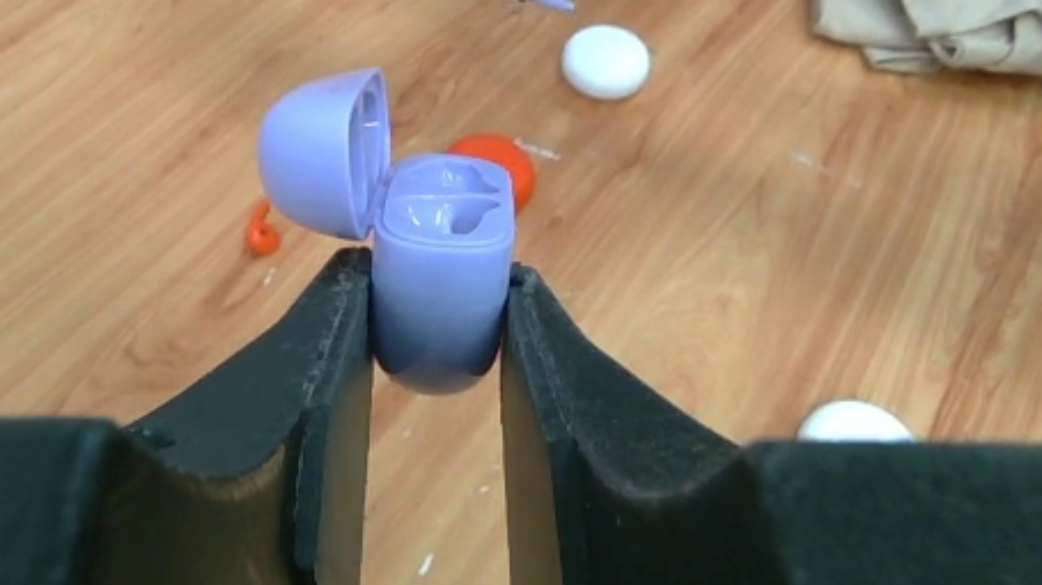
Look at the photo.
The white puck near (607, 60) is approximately 4.9 cm in width.
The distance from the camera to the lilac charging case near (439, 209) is 12.8 cm.
